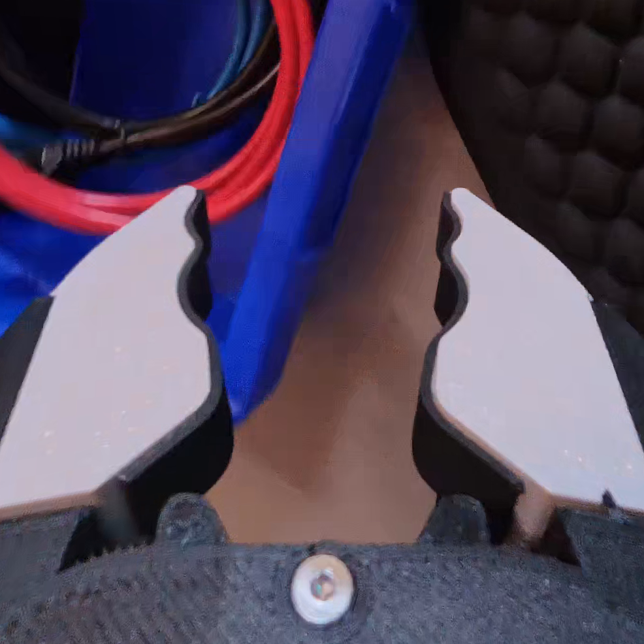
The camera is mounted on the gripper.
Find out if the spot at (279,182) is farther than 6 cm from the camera Yes
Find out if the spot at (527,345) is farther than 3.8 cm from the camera Yes
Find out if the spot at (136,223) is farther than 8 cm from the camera Yes
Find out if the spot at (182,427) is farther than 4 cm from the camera Yes
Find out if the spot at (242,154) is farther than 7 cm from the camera Yes
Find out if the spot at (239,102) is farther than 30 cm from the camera No
